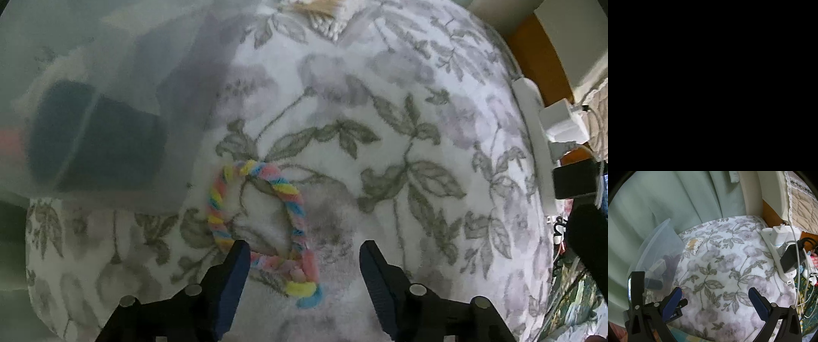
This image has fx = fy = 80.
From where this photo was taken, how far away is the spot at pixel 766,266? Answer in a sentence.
The estimated depth of the spot at pixel 766,266 from the camera is 190mm.
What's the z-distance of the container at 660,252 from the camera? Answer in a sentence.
Looking through the camera, the container at 660,252 is about 236mm away.
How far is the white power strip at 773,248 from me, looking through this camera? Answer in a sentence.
In camera coordinates, the white power strip at 773,248 has a depth of 181mm.
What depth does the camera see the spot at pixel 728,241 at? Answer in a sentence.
Along the camera's viewing axis, the spot at pixel 728,241 is 288mm out.
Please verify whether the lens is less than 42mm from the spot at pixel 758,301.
No
